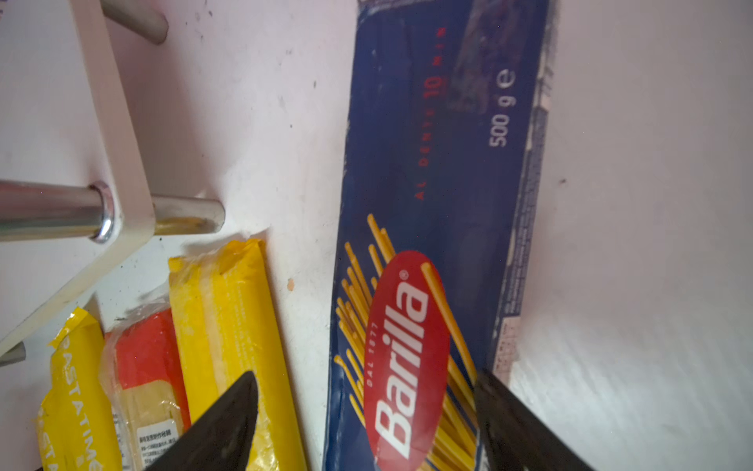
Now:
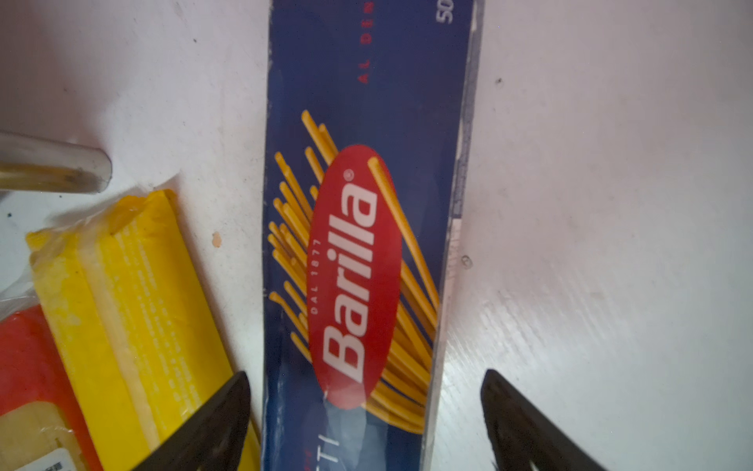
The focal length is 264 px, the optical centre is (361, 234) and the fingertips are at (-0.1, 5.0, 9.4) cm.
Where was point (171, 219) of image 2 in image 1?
[260, 264]
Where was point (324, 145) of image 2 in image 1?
[384, 245]
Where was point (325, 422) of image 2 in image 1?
out of view
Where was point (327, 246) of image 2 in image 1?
[382, 331]
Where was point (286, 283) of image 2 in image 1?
[348, 351]
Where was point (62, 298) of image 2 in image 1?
[185, 313]
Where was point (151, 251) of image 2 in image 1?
[245, 290]
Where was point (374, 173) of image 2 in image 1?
[426, 276]
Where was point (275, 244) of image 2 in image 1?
[340, 316]
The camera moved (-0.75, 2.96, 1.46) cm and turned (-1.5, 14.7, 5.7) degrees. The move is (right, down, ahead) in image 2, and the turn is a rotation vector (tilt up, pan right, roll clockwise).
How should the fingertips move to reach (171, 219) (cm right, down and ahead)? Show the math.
In image 1: (260, 264)
Lens distortion: small
Without the rotation = (260, 264) rotated by (1.5, -14.7, -5.7) degrees = (176, 276)
Disparity in y = 276 - 219 = 57 px
Pixels from centre = 276 - 234 = 42 px
Depth = (focal length * move down - pixels from centre * move ahead) / disparity = (264 * 2.96 - 42 * 1.46) / 57 = (781.44 - 61.32) / 57 = 720.12 / 57 = 12.6 cm
Right of the camera = (x - centre x) * depth / focal length = (171 - 361) * 12.6 / 264 = -9.1 cm
Down from the camera = (y - centre y) * depth / focal length = (219 - 234) * 12.6 / 264 = -0.7 cm
From the fingertips = (right, down, depth) - fingertips = (-9.1, -0.7, 12.6) - (-0.1, 5.0, 9.4) = (-9.0, -5.7, 3.2) cm
Between the fingers? no
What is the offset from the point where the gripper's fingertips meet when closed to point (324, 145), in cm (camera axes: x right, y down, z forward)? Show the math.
In image 1: (384, 245)
Lens distortion: small
Without the rotation = (384, 245) rotated by (1.5, -14.7, -5.7) degrees = (317, 239)
Disparity in y = 239 - 145 = 94 px
Pixels from centre = 239 - 234 = 5 px
Depth = (focal length * move down - pixels from centre * move ahead) / disparity = (264 * 2.96 - 5 * 1.46) / 94 = (781.44 - 7.3) / 94 = 774.14 / 94 = 8.2 cm
Right of the camera ≈ -1.1 cm
Down from the camera ≈ -2.6 cm
From the fingertips = (right, down, depth) - fingertips = (-1.1, -2.6, 8.2) - (-0.1, 5.0, 9.4) = (-1.0, -7.6, -1.2) cm
Between the fingers? no
